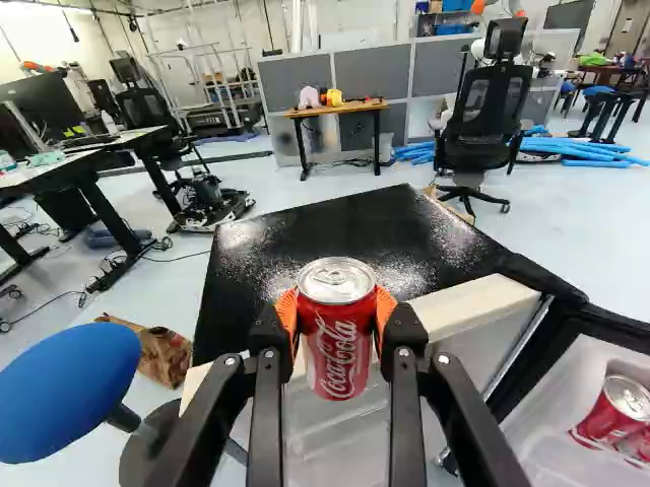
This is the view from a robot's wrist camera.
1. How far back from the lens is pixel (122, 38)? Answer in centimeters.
543.2
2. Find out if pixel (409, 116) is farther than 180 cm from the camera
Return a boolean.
True
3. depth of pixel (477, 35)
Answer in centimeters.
242.4
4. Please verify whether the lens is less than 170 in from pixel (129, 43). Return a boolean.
False
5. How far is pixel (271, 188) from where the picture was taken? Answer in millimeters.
2754
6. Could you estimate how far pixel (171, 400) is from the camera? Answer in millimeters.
1006
